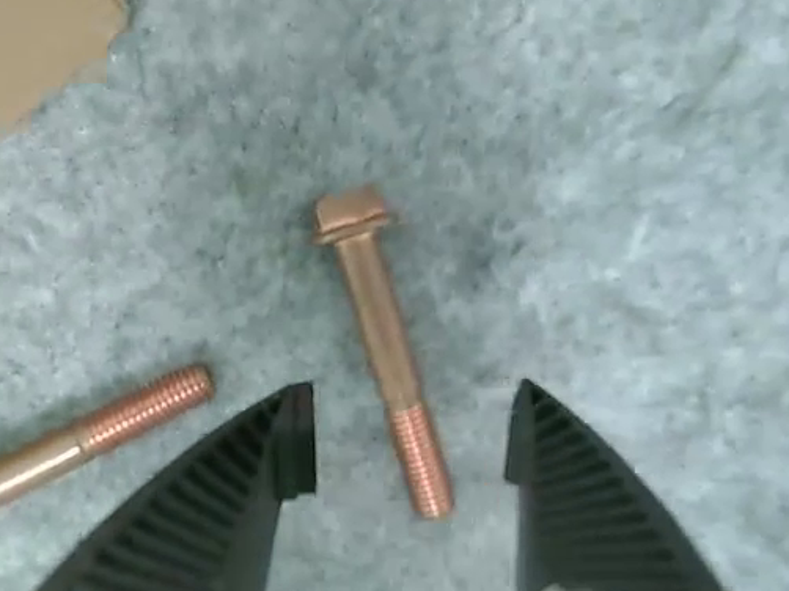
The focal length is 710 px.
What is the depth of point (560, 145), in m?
0.165
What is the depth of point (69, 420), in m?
0.160
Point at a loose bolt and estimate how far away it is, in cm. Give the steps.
Pixel: (382, 340)
Edges: (345, 193), (417, 512)
Apparent span = √((417 − 345)² + (512 − 193)²) = 327 px
Real span ≈ 7.3 cm
Distance = focal length × real span ÷ apparent span = 710 × 7.3 ÷ 327 = 15.9 cm
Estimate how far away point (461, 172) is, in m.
0.164
